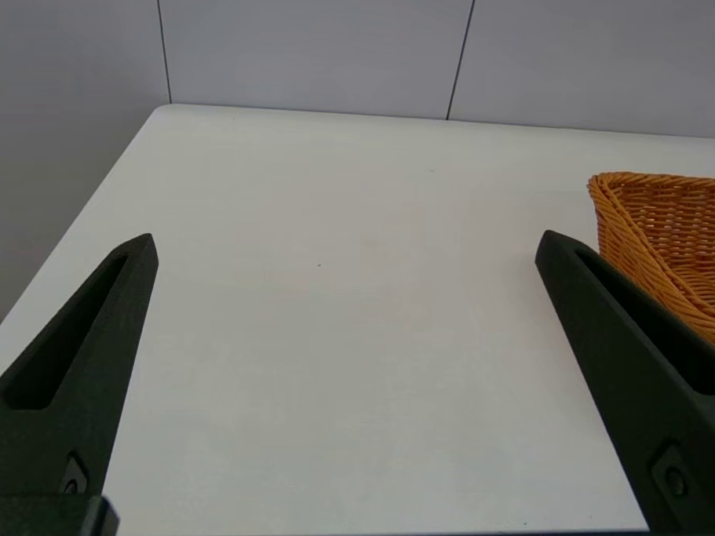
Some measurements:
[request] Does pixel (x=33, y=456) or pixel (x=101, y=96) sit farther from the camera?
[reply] Pixel (x=101, y=96).
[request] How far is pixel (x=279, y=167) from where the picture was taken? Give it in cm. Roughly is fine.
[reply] The depth is 58 cm.
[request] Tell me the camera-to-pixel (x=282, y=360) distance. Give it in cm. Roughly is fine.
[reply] I'd estimate 37 cm.
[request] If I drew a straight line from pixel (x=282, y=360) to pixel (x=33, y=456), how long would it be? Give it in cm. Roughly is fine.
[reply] Straight line: 31 cm.
